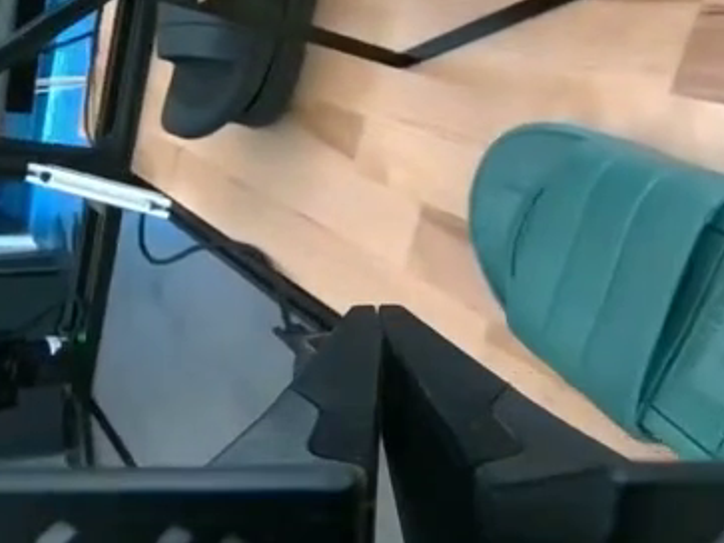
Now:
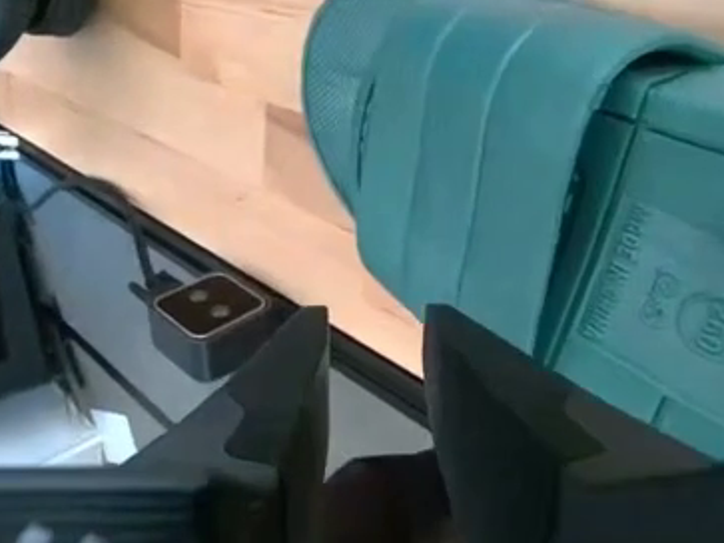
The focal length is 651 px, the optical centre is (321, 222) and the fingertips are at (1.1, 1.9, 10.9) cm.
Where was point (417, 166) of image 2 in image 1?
[569, 253]
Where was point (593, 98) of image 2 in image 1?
[706, 216]
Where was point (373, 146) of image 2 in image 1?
[530, 245]
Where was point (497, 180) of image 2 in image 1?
[632, 263]
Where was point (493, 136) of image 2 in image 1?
[633, 234]
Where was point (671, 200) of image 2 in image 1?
out of view
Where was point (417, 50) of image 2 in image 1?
[580, 178]
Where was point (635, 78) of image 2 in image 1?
out of view
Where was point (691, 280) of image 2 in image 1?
out of view
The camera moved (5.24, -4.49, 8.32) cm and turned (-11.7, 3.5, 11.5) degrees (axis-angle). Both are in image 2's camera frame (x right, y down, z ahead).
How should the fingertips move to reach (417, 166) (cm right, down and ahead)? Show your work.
Match in image 1: (569, 253)
Lens distortion: small
Without the rotation = (569, 253) rotated by (11.7, -3.5, -11.5) degrees = (517, 74)
Shift in x = 517 − 417 = 100 px
Pixels from centre = 517 − 321 = 196 px
Depth = (focal length × move right − pixels from centre × move ahead) / shift = (651 × 5.24 − 196 × 8.32) / 100 = (3411.24 − 1630.72) / 100 = 1780.52 / 100 = 17.8 cm
Right of the camera = (x − centre x) × depth / focal length = (417 − 321) × 17.8 / 651 = 2.6 cm
Down from the camera = (y − centre y) × depth / focal length = (166 − 222) × 17.8 / 651 = -1.5 cm
From the fingertips = (right, down, depth) − fingertips = (2.6, -1.5, 17.8) − (1.1, 1.9, 10.9) = (1.5, -3.4, 6.9) cm
Would the fingertips close on that exact spot? no
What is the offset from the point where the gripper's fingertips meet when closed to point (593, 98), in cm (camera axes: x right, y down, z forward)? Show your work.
Match in image 1: (706, 216)
Lens distortion: small
Without the rotation = (706, 216) rotated by (11.7, -3.5, -11.5) degrees = (644, 10)
Shift in y = 10 − 98 = -88 px
Pixels from centre = 10 − 222 = -212 px
Depth = (focal length × move down − pixels from centre × move ahead) / shift = (651 × (-4.49) − (-212) × 8.32) / (-88) = (-2922.99 − (-1763.84)) / (-88) = -1159.15 / (-88) = 13.2 cm
Right of the camera = (x − centre x) × depth / focal length = (593 − 321) × 13.2 / 651 = 5.5 cm
Down from the camera = (y − centre y) × depth / focal length = (98 − 222) × 13.2 / 651 = -2.5 cm
From the fingertips = (right, down, depth) − fingertips = (5.5, -2.5, 13.2) − (1.1, 1.9, 10.9) = (4.4, -4.4, 2.3) cm
Would the fingertips close on that exact spot? no
